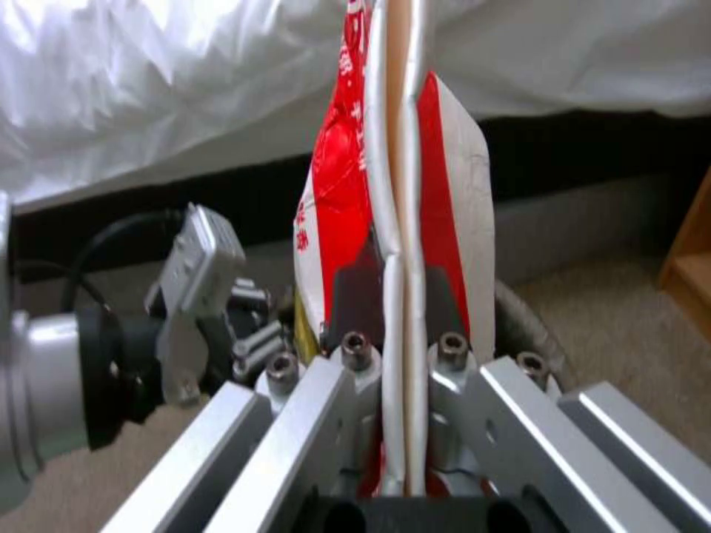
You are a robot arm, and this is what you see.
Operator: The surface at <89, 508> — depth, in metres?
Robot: 0.55 metres
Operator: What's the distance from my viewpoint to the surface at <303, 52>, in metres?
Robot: 0.39 metres
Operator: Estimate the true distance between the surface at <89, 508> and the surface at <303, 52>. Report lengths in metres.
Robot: 0.59 metres
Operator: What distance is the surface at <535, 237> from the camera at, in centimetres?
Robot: 68 centimetres
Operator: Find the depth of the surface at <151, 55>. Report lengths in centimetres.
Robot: 37 centimetres
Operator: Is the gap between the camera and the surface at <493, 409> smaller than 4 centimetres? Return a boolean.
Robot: false
